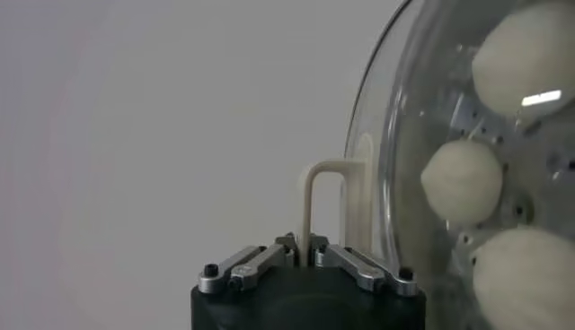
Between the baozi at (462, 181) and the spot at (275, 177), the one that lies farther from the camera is the spot at (275, 177).
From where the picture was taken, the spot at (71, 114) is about fifty-two centimetres away.
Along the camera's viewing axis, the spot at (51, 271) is fifty-one centimetres out.
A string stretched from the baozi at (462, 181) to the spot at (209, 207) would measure forty-one centimetres.
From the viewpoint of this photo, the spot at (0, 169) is fifty-one centimetres away.
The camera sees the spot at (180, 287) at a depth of fifty-two centimetres.
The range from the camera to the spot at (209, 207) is fifty-three centimetres.
